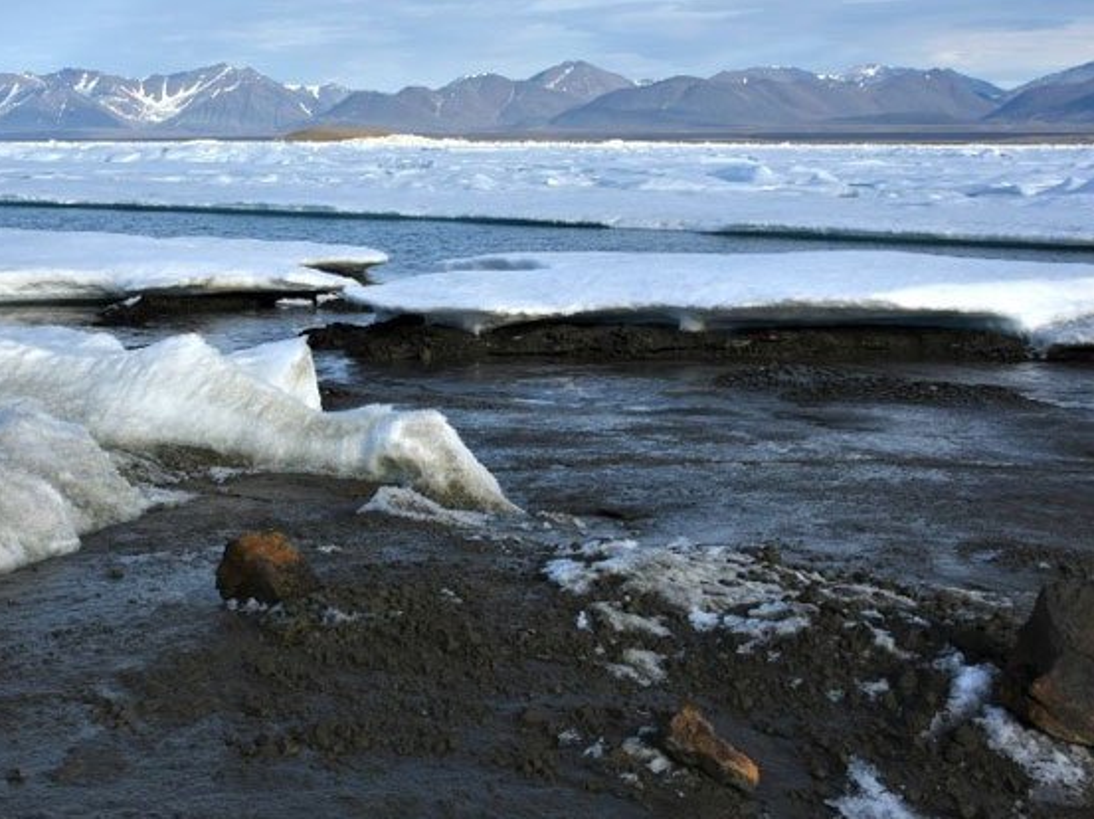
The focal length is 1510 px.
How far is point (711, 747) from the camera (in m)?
3.924
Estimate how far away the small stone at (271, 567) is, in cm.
513.7
